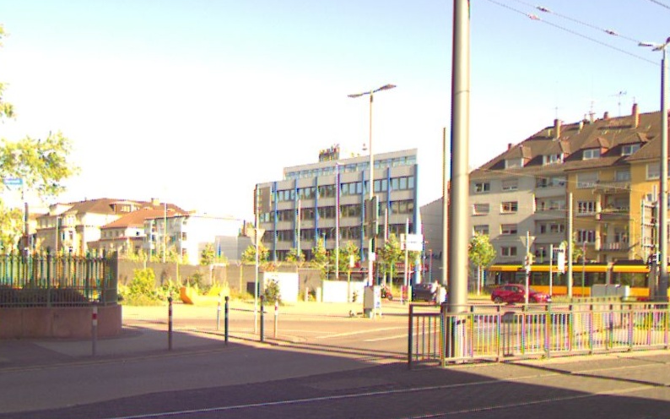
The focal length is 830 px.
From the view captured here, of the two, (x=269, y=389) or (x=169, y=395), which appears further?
(x=269, y=389)

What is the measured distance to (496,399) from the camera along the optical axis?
9518 millimetres

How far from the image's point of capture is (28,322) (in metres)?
16.4

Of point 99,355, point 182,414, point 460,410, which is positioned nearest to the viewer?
point 182,414

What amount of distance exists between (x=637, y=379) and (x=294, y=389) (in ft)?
16.4

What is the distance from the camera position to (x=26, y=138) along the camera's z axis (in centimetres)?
5714

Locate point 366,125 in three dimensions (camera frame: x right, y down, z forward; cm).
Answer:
(117, -321, 3448)

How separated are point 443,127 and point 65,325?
28.4ft

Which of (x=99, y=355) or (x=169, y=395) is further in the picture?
(x=99, y=355)

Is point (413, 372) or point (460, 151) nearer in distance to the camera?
point (413, 372)

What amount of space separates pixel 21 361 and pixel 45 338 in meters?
3.16

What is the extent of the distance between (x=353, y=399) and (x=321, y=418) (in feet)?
3.84

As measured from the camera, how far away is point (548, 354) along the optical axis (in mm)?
14802

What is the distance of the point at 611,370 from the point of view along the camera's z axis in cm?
1288

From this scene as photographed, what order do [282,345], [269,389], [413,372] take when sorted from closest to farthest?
[269,389]
[413,372]
[282,345]

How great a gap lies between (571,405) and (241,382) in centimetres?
373

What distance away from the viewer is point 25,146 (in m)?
56.5

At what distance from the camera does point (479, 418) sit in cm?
811

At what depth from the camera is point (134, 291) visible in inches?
1678

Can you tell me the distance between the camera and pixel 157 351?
14.5m

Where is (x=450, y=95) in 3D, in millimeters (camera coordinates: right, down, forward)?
(1857, -1809, 14541)

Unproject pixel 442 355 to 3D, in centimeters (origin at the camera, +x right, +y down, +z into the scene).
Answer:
(173, 233, 1403)

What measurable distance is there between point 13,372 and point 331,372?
4.41 metres
